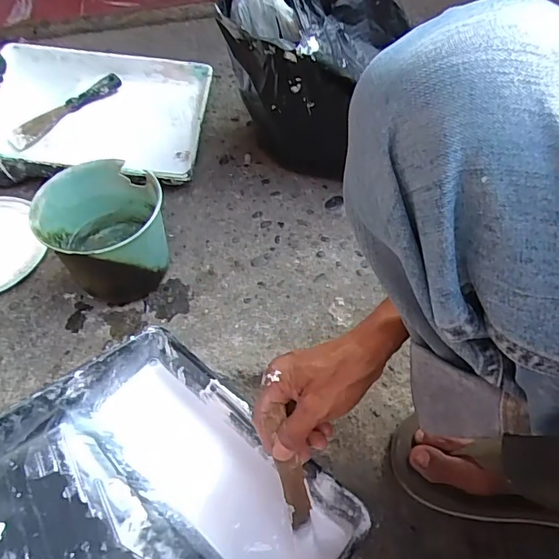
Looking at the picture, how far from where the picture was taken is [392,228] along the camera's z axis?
7.93 inches

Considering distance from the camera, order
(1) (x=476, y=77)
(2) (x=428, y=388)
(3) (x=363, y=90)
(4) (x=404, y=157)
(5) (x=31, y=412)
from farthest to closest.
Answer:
1. (5) (x=31, y=412)
2. (2) (x=428, y=388)
3. (3) (x=363, y=90)
4. (4) (x=404, y=157)
5. (1) (x=476, y=77)

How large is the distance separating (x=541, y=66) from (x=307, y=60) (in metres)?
0.384

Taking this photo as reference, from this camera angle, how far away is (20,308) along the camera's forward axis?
582 millimetres

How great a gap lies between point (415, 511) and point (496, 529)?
2.85 inches

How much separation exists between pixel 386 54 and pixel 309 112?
1.333 ft

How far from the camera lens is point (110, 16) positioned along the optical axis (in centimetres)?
98.8

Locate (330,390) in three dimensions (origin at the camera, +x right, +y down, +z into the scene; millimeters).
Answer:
(37, 80, 332)

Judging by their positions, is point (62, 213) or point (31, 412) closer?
point (31, 412)

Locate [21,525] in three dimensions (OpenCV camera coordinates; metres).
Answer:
(-0.200, 0.191, 0.359)

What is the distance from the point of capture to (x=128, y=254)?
501 millimetres

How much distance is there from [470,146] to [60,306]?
1.806 feet

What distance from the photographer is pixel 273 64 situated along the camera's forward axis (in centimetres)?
54.7

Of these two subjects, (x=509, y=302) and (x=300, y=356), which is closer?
(x=509, y=302)

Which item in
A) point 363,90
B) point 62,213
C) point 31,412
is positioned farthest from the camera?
point 62,213

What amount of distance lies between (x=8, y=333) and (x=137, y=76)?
50.9 cm

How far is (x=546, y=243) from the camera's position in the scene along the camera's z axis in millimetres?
172

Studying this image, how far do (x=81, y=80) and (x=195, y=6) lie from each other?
0.313m

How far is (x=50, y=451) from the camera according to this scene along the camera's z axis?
0.409 metres

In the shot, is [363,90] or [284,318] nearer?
[363,90]

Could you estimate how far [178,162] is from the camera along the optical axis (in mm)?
719

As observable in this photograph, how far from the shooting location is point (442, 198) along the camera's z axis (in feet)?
0.556

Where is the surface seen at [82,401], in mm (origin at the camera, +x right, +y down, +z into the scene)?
(-190, 118, 447)
